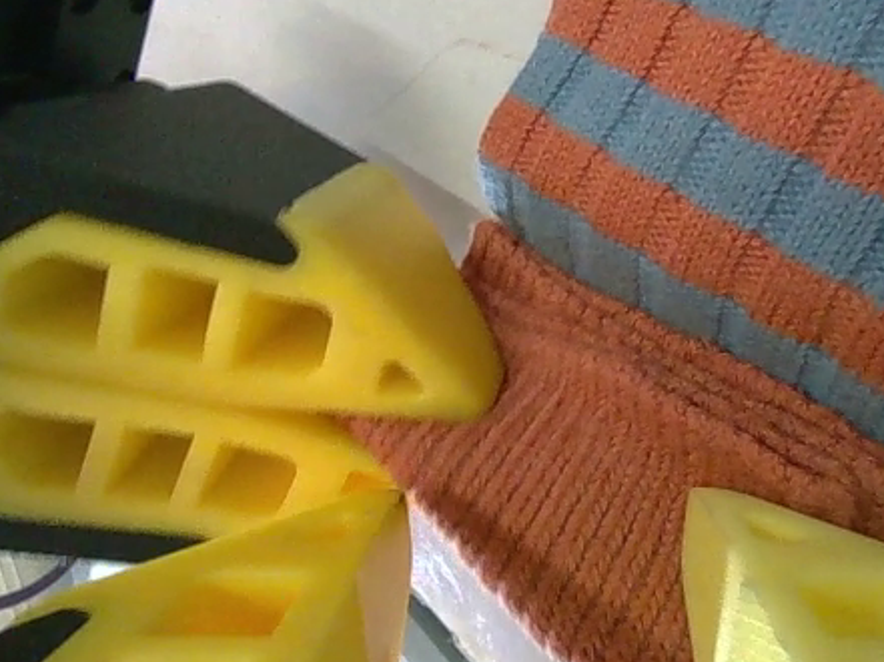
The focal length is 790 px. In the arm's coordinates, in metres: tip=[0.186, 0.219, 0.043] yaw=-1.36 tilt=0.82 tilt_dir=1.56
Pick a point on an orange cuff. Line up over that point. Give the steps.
Orange cuff: at (642, 448)
Going straight down, the gripper lands at: (548, 528)
Error right in the picture ≈ 0.004 m
Error up in the picture ≈ 0.008 m
Picture right, in the arm's axes = (cos(yaw), sin(yaw)) = (cos(-1.36), sin(-1.36)) = (0.209, -0.978)
Picture up, in the arm's axes = (-sin(yaw), cos(yaw)) = (0.978, 0.209)
Move = error right × picture right + error up × picture up = 0.004 × (0.209, -0.978) + 0.008 × (0.978, 0.209) = (0.009, -0.002) m
New position = tip + move = (0.186, 0.219) + (0.009, -0.002) = (0.195, 0.217) m
Length of the move = √(0.009² + (-0.002)²) = 0.009 m
Already lined up (within 0.02 m)? 0.009 < 0.02, so yes
